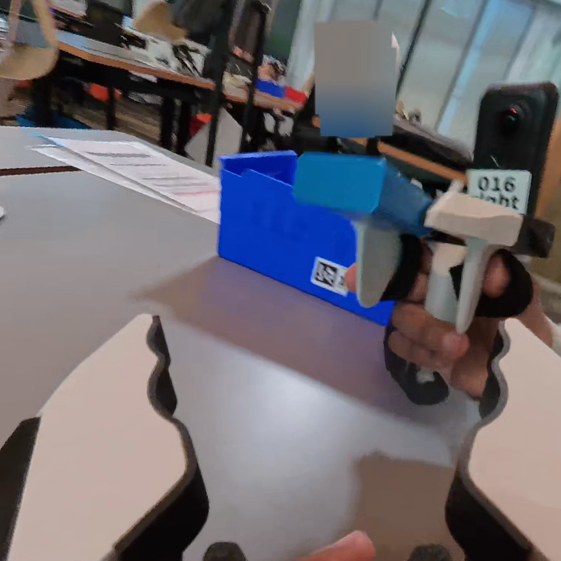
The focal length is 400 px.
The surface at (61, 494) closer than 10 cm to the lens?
yep

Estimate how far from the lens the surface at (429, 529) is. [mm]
200 mm

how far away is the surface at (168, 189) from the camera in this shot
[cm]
64 cm

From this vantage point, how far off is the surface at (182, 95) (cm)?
283 cm

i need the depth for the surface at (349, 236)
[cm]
40 cm

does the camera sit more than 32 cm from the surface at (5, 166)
yep

